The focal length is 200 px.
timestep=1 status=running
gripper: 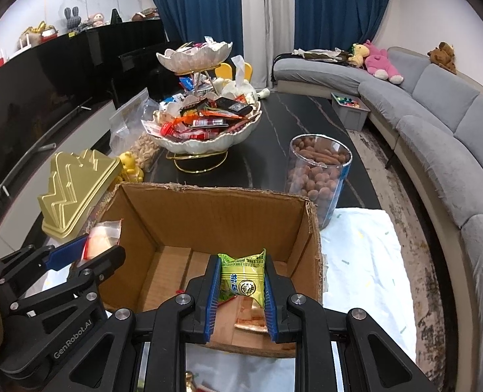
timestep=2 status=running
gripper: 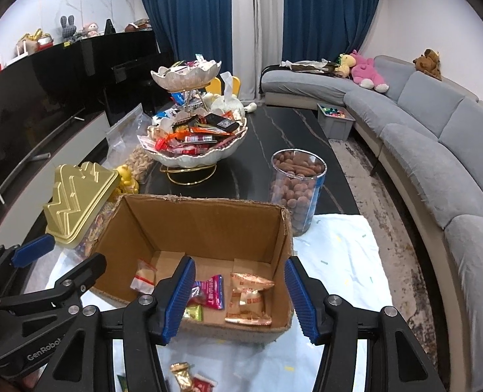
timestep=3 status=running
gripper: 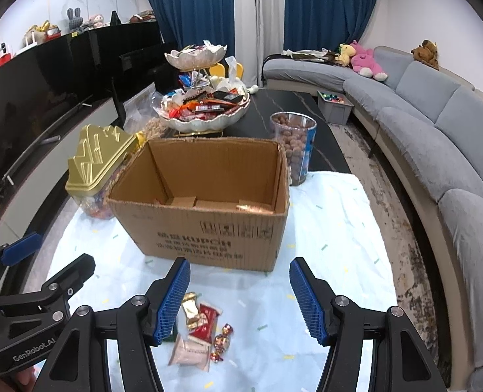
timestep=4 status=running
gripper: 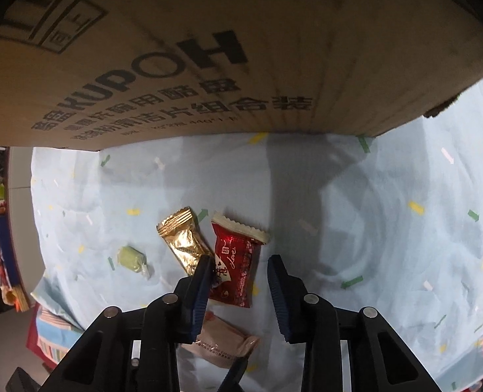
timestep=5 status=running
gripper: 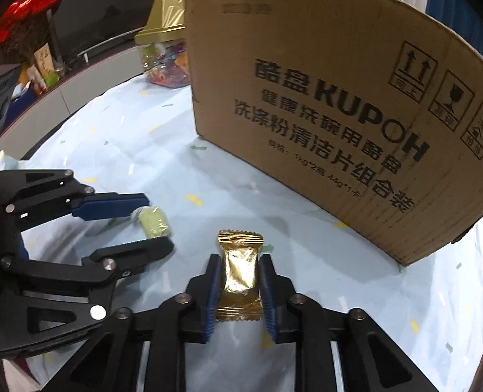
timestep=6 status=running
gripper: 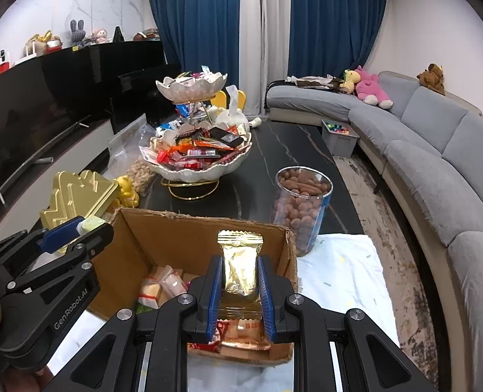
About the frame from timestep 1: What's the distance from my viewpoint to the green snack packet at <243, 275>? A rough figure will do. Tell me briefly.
4 inches.

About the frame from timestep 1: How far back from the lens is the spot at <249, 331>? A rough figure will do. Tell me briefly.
9 inches or so.

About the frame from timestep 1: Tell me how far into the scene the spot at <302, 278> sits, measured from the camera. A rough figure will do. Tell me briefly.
It's 8 inches away.

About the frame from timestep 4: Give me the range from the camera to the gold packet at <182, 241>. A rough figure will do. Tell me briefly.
It's roughly 5 inches from the lens.

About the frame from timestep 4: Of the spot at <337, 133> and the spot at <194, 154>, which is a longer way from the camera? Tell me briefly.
the spot at <194, 154>

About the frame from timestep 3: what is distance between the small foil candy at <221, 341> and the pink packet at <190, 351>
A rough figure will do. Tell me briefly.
My estimate is 2 inches.

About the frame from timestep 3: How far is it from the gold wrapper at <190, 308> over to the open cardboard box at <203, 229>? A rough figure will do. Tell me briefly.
The distance is about 5 inches.

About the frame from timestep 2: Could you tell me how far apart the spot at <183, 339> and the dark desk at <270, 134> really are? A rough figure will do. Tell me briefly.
Looks like 27 inches.

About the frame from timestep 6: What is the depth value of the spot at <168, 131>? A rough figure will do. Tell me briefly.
Maybe 23 inches.

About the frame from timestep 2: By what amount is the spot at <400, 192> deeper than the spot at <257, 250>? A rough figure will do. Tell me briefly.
21 inches more distance.

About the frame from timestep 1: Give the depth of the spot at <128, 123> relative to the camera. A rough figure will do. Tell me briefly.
Roughly 18 inches.

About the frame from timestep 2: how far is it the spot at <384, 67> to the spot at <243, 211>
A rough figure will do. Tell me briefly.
99 inches or so.

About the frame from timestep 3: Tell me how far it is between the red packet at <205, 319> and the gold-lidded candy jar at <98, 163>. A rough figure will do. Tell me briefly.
Around 14 inches, point to point.

